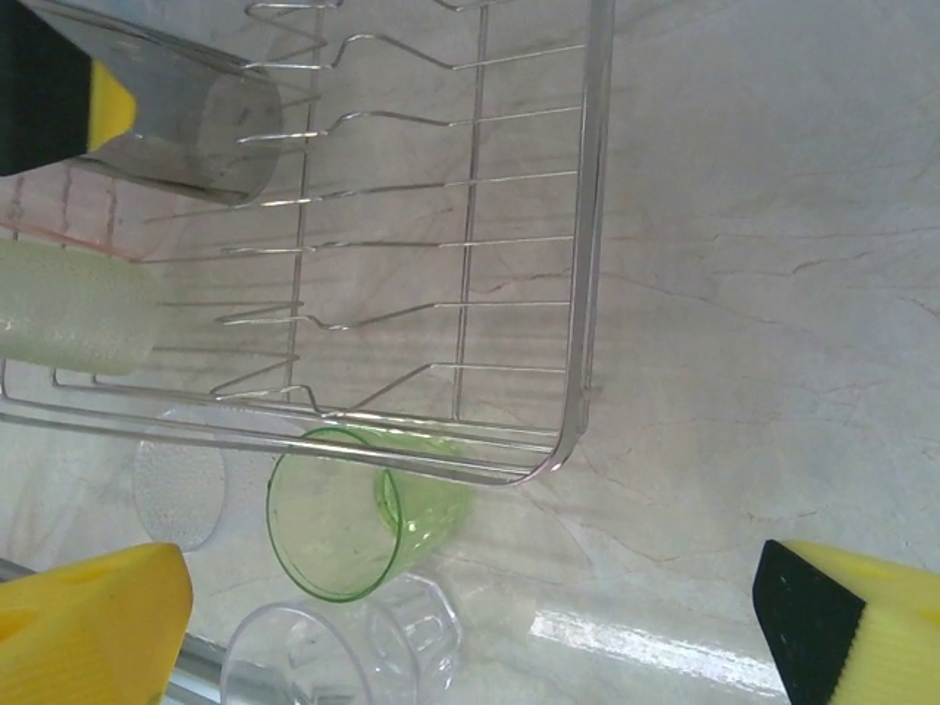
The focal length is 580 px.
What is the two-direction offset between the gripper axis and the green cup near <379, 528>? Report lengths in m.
0.049 to the left, 0.158 down
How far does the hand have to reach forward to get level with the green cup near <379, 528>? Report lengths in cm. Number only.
18.0
